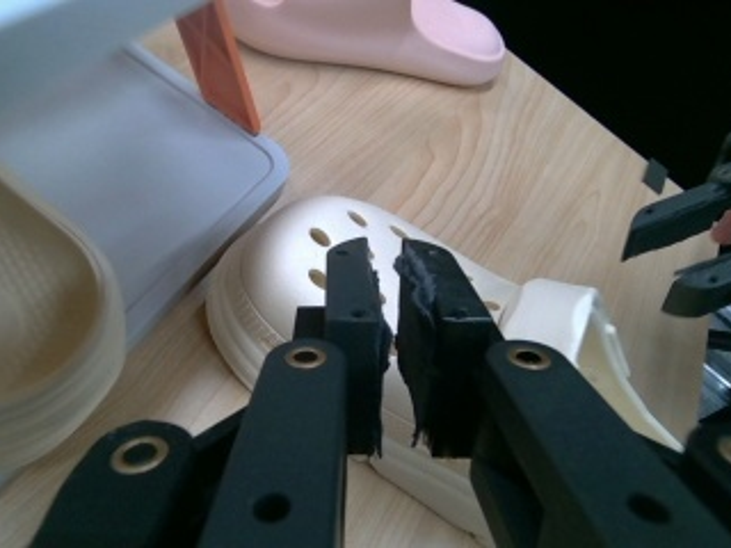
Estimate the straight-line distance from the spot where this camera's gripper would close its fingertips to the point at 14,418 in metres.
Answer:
0.111

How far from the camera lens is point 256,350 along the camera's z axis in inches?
7.91

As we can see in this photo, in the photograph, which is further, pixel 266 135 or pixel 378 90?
pixel 378 90

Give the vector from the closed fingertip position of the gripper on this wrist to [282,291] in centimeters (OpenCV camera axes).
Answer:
(-3.6, 0.5, 8.0)

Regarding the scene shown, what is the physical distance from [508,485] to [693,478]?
0.078 ft

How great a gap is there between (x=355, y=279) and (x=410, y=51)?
33.9 cm

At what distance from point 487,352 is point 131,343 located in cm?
17.6

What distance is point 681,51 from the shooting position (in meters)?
0.524

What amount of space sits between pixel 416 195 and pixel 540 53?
37.5cm

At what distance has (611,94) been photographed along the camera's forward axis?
57.9 centimetres

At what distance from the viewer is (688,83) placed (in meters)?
0.535

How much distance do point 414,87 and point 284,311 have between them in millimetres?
267

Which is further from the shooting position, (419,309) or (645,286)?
(645,286)

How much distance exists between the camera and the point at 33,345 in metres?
0.155

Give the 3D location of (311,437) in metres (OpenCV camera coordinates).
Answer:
(-0.006, 0.018, 0.056)

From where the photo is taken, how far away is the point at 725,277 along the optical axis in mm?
191

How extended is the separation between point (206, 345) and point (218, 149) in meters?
0.111

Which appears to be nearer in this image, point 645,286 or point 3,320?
point 3,320

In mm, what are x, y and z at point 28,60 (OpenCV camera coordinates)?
(-45, -29, 63)

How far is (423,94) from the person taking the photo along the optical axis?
1.288 ft

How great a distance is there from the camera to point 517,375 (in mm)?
68

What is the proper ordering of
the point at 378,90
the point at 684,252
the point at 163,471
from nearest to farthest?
the point at 163,471 → the point at 378,90 → the point at 684,252

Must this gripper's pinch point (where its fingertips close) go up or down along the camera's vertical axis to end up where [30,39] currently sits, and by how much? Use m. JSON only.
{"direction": "up", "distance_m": 0.033}

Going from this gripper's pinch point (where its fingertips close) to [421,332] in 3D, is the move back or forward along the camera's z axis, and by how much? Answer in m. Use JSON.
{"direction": "back", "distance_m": 0.029}

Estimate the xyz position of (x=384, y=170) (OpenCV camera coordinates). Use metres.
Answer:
(0.012, -0.069, 0.332)

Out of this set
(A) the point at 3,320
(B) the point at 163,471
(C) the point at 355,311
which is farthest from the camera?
(A) the point at 3,320

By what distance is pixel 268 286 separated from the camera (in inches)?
7.58
